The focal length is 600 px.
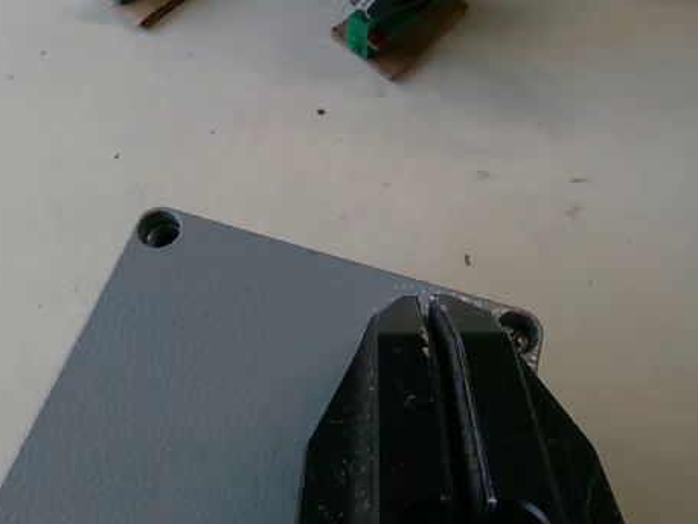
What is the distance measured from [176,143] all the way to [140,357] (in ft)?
0.330

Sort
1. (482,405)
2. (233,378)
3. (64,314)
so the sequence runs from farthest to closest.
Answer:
(64,314), (233,378), (482,405)

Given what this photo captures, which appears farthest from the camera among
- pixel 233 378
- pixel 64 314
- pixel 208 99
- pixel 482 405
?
pixel 208 99

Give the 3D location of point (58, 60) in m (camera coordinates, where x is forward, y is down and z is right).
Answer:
(0.200, -0.067, -0.096)

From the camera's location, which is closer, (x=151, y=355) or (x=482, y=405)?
(x=482, y=405)

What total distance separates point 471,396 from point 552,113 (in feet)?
0.493

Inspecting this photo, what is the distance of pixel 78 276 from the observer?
0.165 meters

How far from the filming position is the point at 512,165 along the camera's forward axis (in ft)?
0.602

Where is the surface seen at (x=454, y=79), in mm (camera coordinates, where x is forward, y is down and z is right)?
(198, -60, 35)

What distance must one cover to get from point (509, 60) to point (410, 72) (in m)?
0.035

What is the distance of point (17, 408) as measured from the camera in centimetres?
14.9

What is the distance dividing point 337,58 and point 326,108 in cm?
2.2

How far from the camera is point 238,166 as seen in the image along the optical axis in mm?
183

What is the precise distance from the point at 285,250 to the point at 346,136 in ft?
0.281

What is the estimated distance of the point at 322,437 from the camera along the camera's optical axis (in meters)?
0.068

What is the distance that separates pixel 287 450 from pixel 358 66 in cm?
14.2

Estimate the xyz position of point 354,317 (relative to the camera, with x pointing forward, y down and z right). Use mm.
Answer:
(106, 10, 1)

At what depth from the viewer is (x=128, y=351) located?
0.102 m

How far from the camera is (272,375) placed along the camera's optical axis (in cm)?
10.1

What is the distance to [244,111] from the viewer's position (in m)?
0.192

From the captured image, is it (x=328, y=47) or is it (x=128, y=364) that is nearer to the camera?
(x=128, y=364)

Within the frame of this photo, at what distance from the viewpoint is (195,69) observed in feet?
0.654

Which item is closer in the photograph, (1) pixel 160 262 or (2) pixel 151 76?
(1) pixel 160 262
